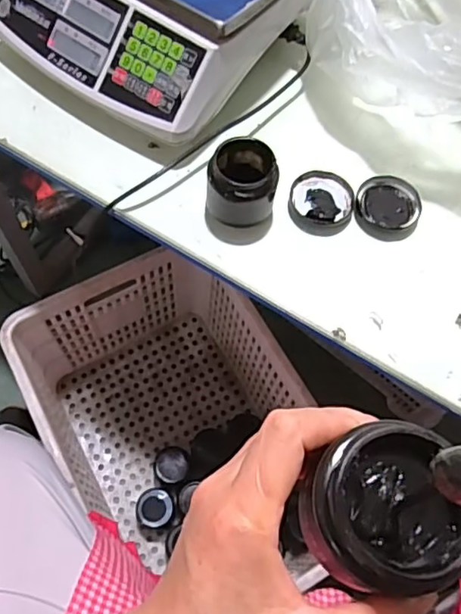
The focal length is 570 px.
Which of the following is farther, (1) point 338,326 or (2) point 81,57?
(2) point 81,57

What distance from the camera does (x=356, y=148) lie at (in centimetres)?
63.5

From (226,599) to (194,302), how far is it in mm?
945

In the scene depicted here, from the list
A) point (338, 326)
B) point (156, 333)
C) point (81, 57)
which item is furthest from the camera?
point (156, 333)

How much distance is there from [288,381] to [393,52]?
0.487 meters

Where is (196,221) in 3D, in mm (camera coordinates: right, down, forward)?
(-34, -86, 568)

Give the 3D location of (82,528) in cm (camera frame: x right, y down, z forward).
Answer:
(-14.7, 22.0, 57.0)

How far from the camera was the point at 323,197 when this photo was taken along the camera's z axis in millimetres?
577

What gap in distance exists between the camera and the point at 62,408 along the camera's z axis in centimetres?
106.7

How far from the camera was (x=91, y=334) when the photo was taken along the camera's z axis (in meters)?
1.022

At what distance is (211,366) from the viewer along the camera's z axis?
113.6 cm

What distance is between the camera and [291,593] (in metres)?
0.229

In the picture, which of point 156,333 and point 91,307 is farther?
point 156,333

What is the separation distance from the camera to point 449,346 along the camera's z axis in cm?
52.5

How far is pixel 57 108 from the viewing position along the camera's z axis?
2.057ft

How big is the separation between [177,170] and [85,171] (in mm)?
98

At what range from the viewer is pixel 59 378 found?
1.081m

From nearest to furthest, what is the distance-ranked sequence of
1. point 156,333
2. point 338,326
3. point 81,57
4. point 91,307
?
1. point 338,326
2. point 81,57
3. point 91,307
4. point 156,333

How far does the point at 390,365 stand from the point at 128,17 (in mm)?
421

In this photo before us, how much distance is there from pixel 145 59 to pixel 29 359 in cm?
54.2

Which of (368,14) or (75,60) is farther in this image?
(75,60)

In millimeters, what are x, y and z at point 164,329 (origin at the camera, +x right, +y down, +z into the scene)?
(-134, 46, 1162)

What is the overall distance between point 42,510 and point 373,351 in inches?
13.94
